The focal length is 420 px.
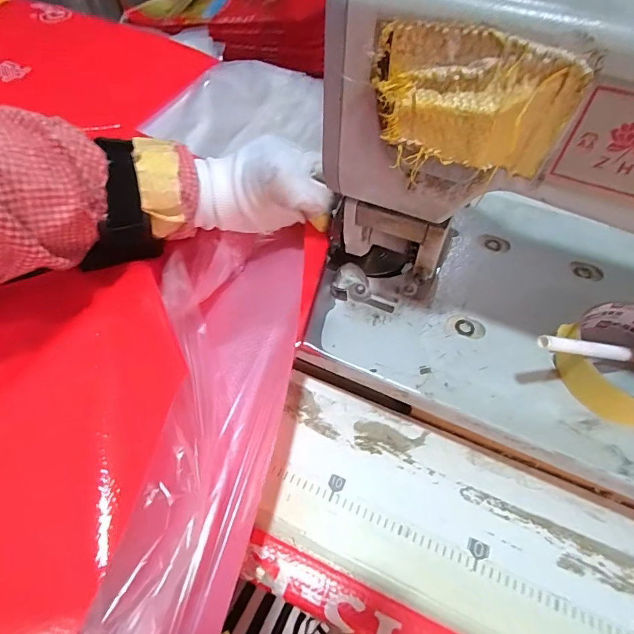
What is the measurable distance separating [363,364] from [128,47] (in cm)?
61.4

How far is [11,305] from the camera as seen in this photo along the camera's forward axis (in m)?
0.29

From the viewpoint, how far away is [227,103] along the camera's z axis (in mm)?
503

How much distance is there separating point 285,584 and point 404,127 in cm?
27.1

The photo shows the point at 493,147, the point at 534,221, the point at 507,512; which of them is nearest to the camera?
the point at 493,147

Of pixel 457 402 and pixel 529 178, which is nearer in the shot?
pixel 529 178

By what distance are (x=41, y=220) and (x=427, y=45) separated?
9.00 inches

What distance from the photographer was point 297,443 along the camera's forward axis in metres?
0.32

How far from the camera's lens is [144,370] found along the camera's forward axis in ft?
0.90

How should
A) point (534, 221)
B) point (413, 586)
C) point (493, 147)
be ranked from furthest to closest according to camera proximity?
point (534, 221) → point (413, 586) → point (493, 147)

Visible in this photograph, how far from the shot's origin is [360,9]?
0.621 feet

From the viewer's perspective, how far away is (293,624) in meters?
0.41

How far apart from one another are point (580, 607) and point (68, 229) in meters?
0.39

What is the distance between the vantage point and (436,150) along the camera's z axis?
0.20 meters

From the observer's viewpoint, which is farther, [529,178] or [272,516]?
[272,516]

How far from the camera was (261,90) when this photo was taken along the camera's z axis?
509mm

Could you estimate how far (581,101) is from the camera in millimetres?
175

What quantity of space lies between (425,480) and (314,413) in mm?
94

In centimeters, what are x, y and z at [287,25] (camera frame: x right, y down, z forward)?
(-9.3, -93.3, 134.4)

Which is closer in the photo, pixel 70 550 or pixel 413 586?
pixel 70 550

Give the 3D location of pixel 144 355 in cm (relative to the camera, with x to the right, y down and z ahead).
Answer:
(-11.3, 2.5, 27.7)

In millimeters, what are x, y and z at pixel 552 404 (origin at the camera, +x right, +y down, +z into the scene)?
(158, 59, 281)

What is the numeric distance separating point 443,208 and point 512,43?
0.295 feet
